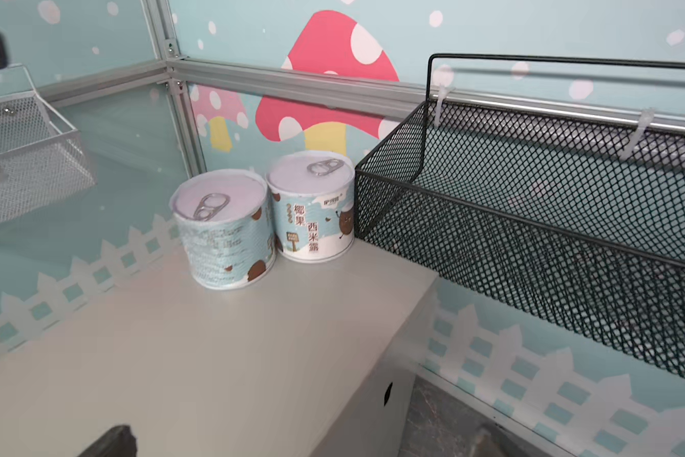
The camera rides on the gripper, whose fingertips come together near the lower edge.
| fingertip-to-can at 220,204 lateral offset | Left 5.9cm |
| wrist image vertical delta from the gripper's centerline to the can at 220,204 | Up 0.2cm |
| the can at 220,204 approach depth from the jaw tips | 18.6cm |
